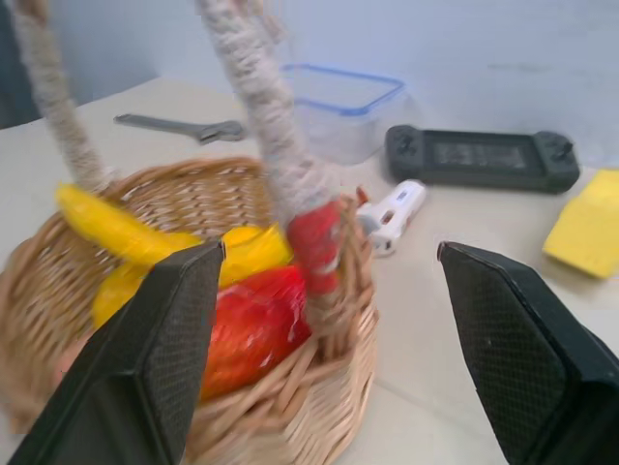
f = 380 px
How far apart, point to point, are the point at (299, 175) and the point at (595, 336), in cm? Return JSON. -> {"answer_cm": 7.3}
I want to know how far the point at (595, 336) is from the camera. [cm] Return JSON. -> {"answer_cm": 6.1}
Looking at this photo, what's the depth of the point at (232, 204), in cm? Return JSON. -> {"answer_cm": 31.2}
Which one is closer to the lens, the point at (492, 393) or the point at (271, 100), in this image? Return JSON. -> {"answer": "point at (492, 393)"}
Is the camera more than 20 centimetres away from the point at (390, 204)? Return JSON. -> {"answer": true}
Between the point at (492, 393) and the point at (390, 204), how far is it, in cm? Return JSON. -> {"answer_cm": 29.1}
